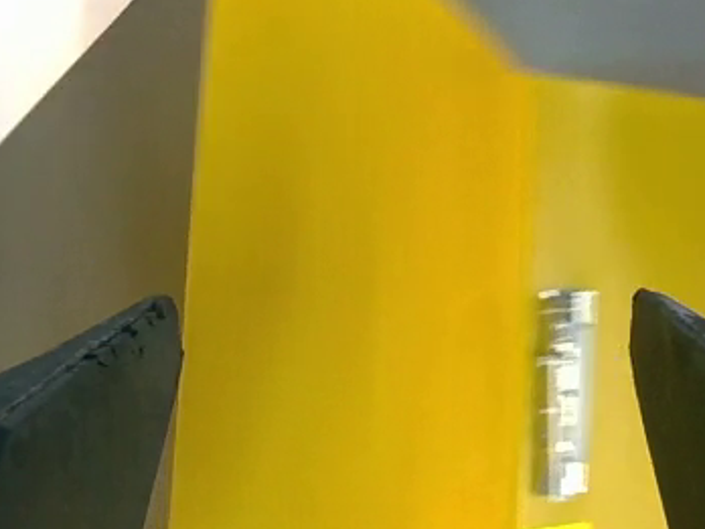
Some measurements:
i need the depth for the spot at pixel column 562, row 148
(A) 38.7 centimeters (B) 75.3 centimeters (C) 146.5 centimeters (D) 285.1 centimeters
(A) 38.7 centimeters

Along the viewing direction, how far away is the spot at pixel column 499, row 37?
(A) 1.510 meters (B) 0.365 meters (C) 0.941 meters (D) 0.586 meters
(B) 0.365 meters

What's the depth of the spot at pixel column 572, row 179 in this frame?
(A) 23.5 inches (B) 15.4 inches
(B) 15.4 inches

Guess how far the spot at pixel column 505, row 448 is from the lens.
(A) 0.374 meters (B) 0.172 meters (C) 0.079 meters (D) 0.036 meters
(A) 0.374 meters

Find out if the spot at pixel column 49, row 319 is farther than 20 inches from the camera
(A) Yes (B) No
(B) No

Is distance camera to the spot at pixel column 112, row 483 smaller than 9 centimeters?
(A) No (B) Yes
(A) No

